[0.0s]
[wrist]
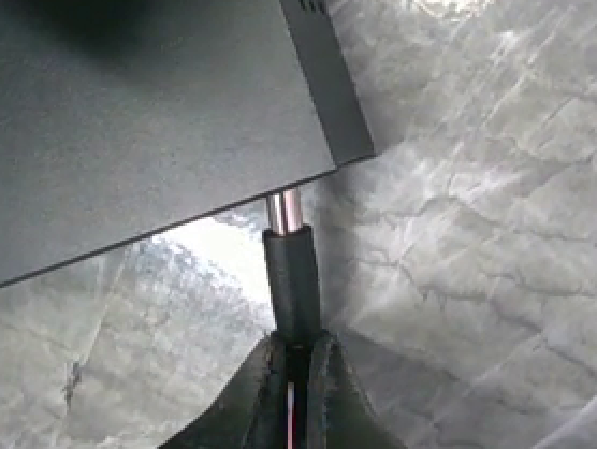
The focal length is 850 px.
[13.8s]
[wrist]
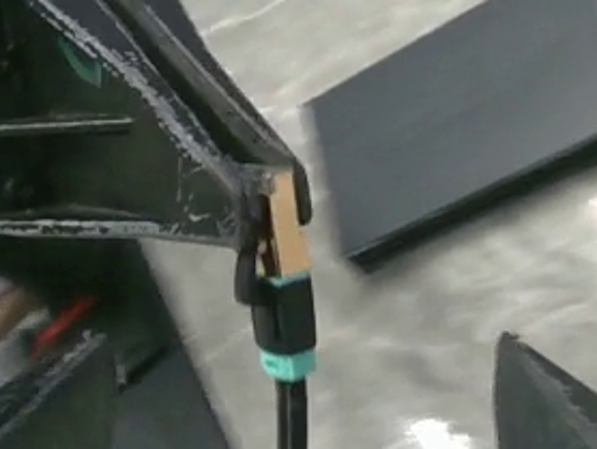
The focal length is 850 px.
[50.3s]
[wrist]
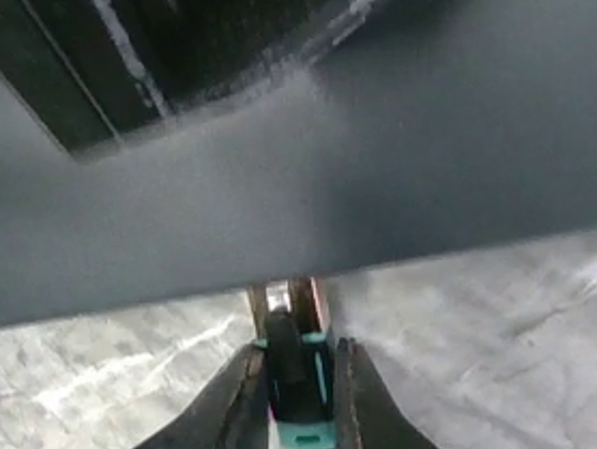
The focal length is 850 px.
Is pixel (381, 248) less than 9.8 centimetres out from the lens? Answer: No
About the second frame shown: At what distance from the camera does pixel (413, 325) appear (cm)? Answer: 39.4
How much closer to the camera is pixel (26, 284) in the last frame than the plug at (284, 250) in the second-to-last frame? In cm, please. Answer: 2.6
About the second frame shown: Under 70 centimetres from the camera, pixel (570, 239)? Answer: Yes
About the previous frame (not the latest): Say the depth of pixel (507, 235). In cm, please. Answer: 38.6
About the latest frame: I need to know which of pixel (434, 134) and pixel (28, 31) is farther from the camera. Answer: pixel (434, 134)
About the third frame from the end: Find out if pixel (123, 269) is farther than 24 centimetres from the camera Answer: No
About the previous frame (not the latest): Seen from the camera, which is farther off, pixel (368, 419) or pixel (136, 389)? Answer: pixel (136, 389)
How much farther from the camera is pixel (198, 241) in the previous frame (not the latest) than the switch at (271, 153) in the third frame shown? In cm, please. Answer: 3.8
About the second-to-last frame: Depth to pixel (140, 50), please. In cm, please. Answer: 17.7
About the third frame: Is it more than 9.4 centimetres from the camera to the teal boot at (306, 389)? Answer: Yes
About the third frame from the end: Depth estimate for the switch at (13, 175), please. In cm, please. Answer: 13.2
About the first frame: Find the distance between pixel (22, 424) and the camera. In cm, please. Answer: 17.4
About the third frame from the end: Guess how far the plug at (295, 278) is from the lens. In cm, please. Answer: 13.9
